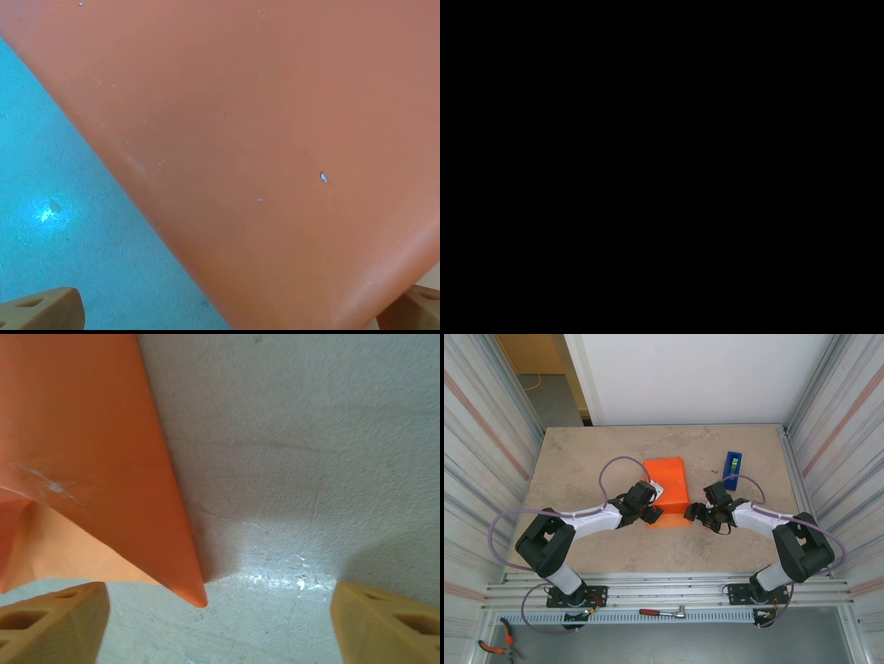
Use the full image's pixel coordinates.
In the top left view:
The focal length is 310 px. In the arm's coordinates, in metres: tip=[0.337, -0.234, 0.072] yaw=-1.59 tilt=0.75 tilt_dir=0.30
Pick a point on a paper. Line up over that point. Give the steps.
Paper: at (290, 157)
Where the gripper would land: (227, 297)
Gap right in the picture ≈ 0.022 m
Gap up in the picture ≈ 0.039 m
Picture right, in the arm's axes = (cos(yaw), sin(yaw)) = (cos(-1.59), sin(-1.59)) = (-0.019, -1.000)
Picture up, in the arm's axes = (-sin(yaw), cos(yaw)) = (1.000, -0.019)
Move = gap right · picture right + gap up · picture up = 0.022 · (-0.019, -1.000) + 0.039 · (1.000, -0.019) = (0.039, -0.023) m
Goal = tip + move = (0.337, -0.234) + (0.039, -0.023) = (0.376, -0.257) m
Length of the move = √(0.039² + (-0.023)²) = 0.045 m
Already lined up (within 0.02 m)? 0.045 ≥ 0.02, so no
